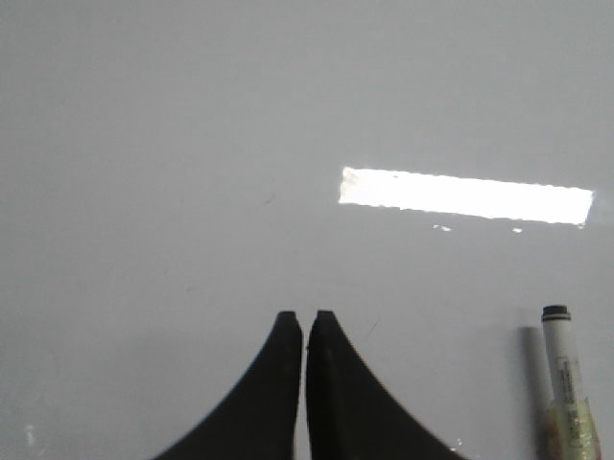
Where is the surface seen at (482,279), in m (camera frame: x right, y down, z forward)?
(0.107, 0.042, 0.291)

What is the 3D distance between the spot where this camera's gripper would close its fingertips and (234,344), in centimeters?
15.9

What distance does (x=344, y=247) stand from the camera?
29.1 cm

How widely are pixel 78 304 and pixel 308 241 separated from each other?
135 mm

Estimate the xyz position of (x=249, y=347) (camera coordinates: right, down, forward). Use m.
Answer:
(-0.032, 0.076, 0.265)

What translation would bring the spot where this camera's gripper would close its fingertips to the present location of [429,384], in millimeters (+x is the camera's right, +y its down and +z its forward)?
(68, 64, 149)

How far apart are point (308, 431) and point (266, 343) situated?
26 mm

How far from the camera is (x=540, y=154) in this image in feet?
1.09

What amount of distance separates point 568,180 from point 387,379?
186mm

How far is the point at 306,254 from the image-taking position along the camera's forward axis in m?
0.29

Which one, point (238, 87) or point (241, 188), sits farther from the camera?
point (238, 87)

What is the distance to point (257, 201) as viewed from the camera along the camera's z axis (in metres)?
0.30

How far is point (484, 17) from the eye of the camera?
37.8 centimetres

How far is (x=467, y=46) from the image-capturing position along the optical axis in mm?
364

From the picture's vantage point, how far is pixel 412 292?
28.4 cm

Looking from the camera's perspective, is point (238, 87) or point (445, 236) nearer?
point (445, 236)

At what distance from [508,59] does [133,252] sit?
30.3 centimetres

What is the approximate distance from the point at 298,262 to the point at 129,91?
0.16m

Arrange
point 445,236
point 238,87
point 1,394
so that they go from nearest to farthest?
1. point 1,394
2. point 445,236
3. point 238,87

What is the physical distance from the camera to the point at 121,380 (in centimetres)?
25.3

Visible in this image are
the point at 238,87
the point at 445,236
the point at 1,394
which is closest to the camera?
the point at 1,394

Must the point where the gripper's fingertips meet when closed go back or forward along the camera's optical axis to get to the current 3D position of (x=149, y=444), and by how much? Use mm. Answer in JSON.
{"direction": "forward", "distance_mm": 127}

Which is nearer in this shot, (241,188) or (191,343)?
(191,343)

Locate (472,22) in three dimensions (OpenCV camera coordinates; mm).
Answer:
(130, -148, 375)

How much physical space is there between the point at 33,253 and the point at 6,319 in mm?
38

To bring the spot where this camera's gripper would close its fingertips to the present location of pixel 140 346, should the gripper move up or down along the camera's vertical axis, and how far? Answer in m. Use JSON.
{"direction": "down", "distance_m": 0.041}

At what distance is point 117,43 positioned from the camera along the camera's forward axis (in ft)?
1.10
